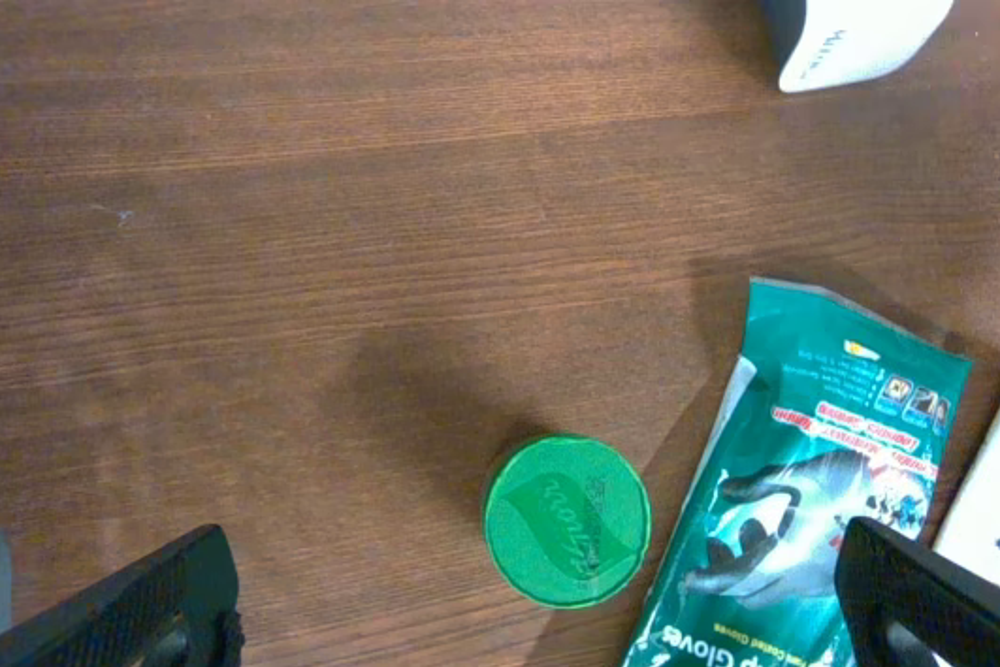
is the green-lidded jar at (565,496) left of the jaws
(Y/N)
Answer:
N
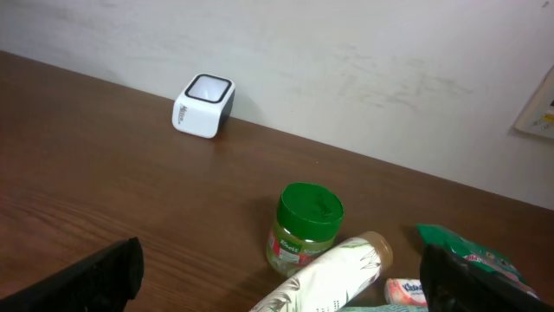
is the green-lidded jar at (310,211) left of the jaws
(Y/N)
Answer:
N
